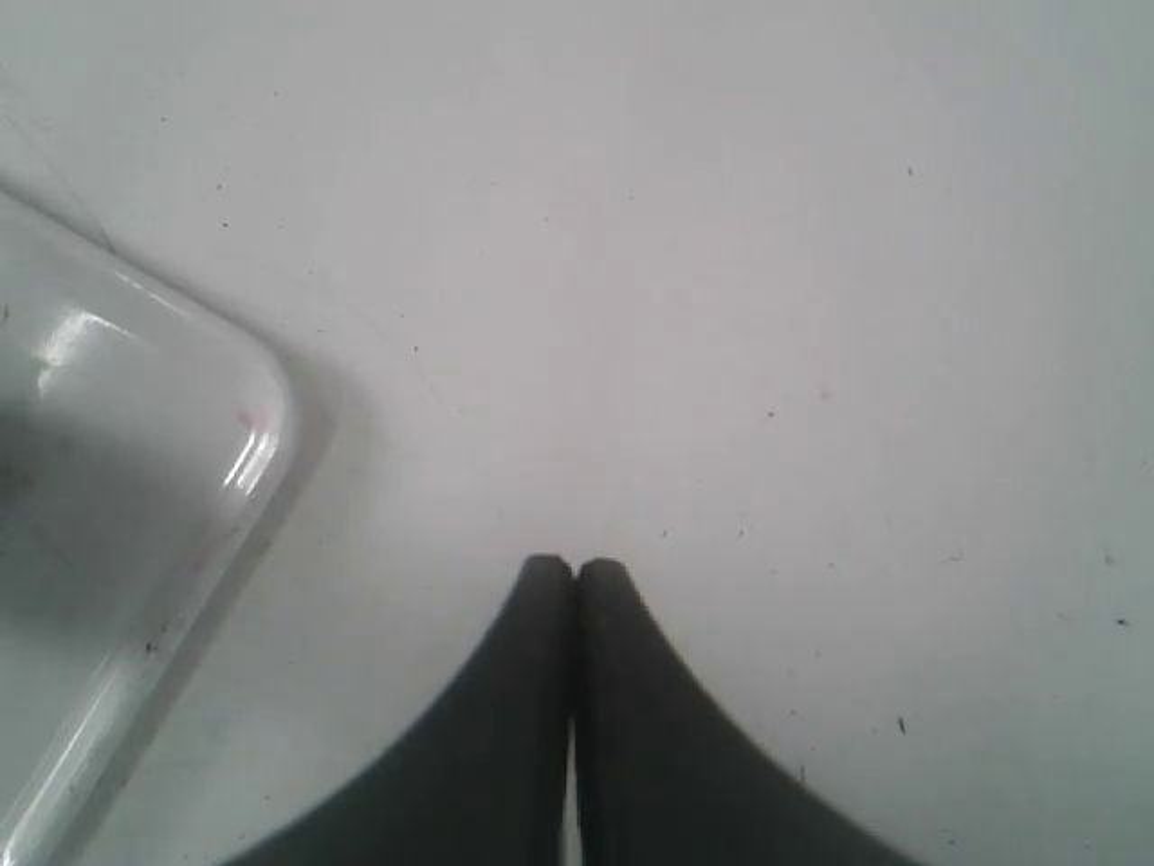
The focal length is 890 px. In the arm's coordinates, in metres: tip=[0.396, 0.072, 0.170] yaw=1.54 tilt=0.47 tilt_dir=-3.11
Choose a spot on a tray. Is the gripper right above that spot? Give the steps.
Tray: at (237, 471)
Going straight down, the gripper lands at: (577, 555)
Error right in the image ≈ -0.108 m
Error up in the image ≈ 0.024 m
Image right, in the arm's axes = (cos(yaw), sin(yaw)) = (cos(1.54), sin(1.54)) = (0.031, 1.000)
Image up, in the arm's axes = (-sin(yaw), cos(yaw)) = (-1.000, 0.031)
Move = error right × image right + error up × image up = -0.108 × (0.031, 1.000) + 0.024 × (-1.000, 0.031) = (-0.027, -0.107) m
Goal = tip + move = (0.396, 0.072) + (-0.027, -0.107) = (0.369, -0.035) m
Distance to move = √((-0.027)² + (-0.107)²) = 0.110 m
Lined up (within 0.02 m)? 0.110 ≥ 0.02, so no
